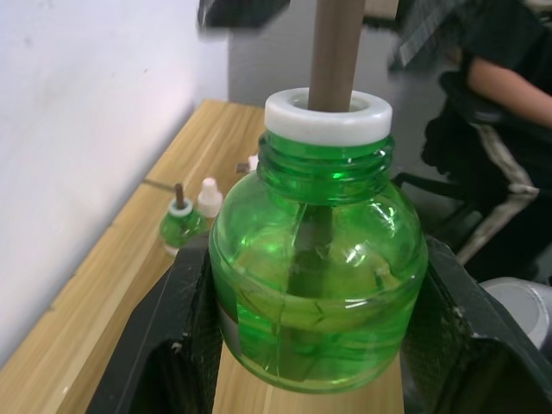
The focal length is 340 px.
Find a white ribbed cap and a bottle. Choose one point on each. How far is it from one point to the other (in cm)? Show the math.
White ribbed cap: at (365, 125), depth ≈ 5.7 cm
Bottle: at (334, 230), depth ≈ 6.3 cm
Difference in the image plane ≈ 1.9 cm
Depth difference = 6.3 - 5.7 = 0.6 cm
Straight-line distance = √(difference in the image plane² + depth difference²) = √(1.9² + 0.6²) = 2.0 cm
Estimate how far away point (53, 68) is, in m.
0.284
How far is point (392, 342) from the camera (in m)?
0.070
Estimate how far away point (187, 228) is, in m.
0.307
